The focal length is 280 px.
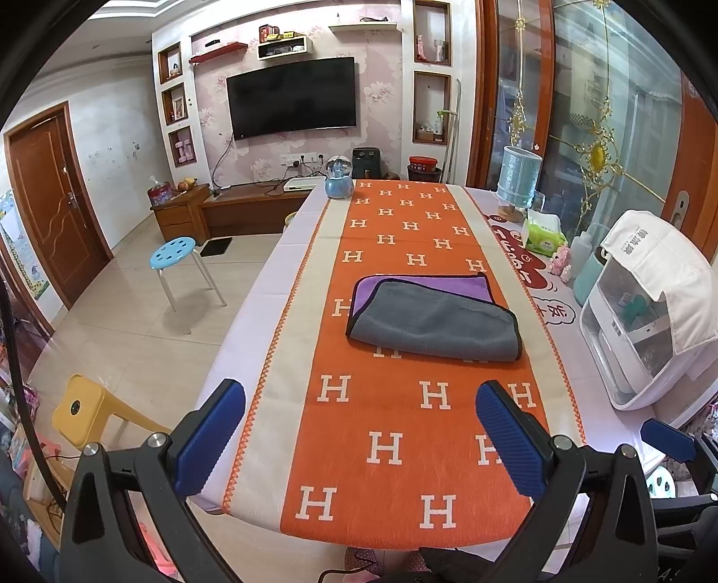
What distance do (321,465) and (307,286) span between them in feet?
1.195

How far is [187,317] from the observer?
157.5 cm

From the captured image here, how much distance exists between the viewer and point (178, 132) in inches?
73.69

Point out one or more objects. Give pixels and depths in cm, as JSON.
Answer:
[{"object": "orange runner", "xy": [381, 448], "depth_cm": 32.7}]

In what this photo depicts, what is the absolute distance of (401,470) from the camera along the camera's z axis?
0.302 m

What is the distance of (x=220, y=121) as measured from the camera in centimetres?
189.8

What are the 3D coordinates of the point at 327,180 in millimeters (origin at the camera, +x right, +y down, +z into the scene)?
(-104, -437, 907)

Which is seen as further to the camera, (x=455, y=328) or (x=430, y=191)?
(x=430, y=191)

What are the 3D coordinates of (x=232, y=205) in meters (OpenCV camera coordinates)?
(-1.082, -0.850, 2.120)

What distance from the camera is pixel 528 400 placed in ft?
1.176

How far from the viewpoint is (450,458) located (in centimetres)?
30.9

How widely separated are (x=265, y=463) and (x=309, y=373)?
0.516ft

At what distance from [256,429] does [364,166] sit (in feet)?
6.749

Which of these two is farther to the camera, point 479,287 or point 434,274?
point 434,274

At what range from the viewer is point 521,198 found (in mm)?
746

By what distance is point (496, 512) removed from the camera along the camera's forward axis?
0.791ft

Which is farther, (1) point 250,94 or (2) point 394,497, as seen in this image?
(1) point 250,94

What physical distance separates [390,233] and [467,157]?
160.8cm
